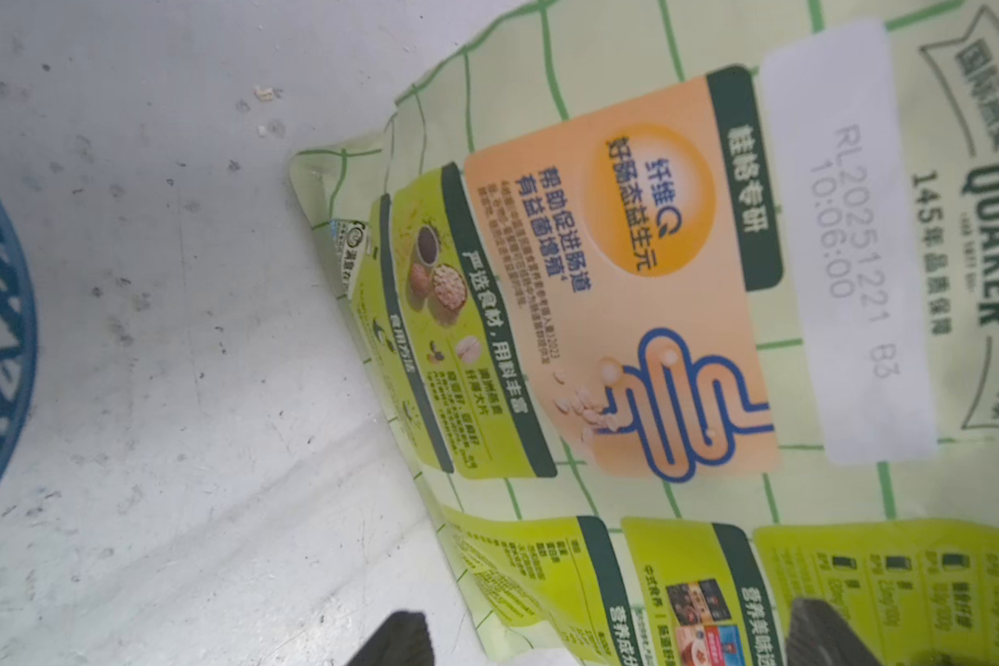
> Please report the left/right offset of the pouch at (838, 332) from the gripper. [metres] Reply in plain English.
The lateral move that lines the hand up with the pouch at (838, 332) is 0.041 m right.
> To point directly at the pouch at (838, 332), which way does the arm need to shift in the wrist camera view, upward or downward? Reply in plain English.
To point right at the pouch at (838, 332), the image-frame shift for the gripper is up.
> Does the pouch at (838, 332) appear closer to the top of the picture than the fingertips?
Yes.
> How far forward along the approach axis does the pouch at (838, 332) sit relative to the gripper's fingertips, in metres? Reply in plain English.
The fingertips would draw level with the pouch at (838, 332) after a forward move of 0.016 m.
